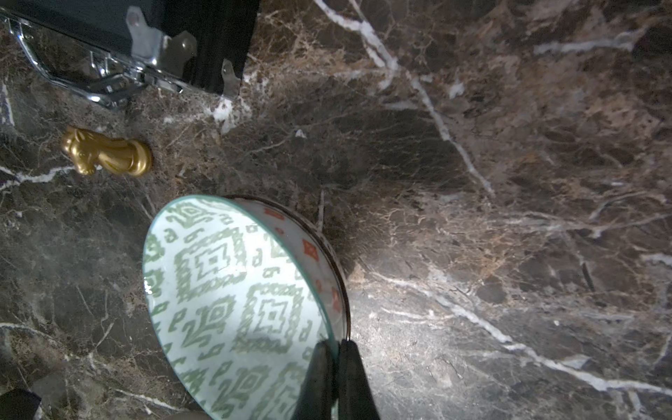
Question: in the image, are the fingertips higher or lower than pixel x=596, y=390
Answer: higher

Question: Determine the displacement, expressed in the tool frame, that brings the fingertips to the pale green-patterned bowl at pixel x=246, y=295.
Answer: 5.8 cm left, 2.6 cm down, 5.4 cm forward

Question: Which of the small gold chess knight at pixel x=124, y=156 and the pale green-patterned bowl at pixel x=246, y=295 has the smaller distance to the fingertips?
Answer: the pale green-patterned bowl

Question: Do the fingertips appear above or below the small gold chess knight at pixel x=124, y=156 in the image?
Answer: below

